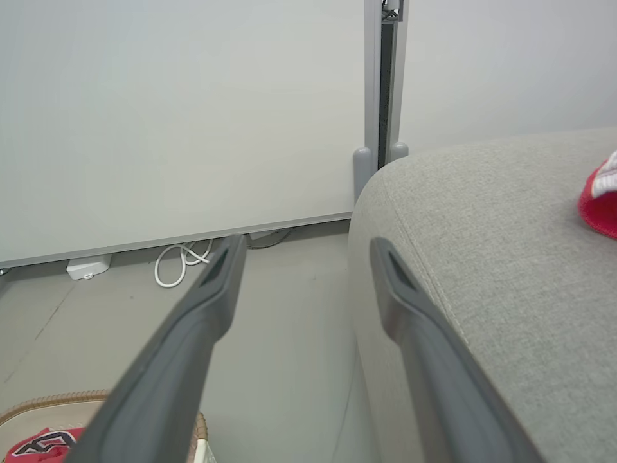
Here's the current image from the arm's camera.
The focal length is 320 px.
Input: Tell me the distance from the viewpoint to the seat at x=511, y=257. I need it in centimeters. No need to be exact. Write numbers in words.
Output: twenty-one centimetres
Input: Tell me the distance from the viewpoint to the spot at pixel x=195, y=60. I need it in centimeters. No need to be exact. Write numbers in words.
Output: fifty-four centimetres
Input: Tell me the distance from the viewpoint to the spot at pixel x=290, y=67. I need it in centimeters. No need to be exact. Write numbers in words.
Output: fifty-seven centimetres
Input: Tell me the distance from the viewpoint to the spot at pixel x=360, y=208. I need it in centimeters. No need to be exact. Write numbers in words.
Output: forty centimetres
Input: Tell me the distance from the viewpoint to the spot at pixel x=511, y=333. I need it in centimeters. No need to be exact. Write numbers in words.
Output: seventeen centimetres
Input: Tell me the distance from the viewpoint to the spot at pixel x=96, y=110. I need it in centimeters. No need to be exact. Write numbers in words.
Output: fifty-eight centimetres
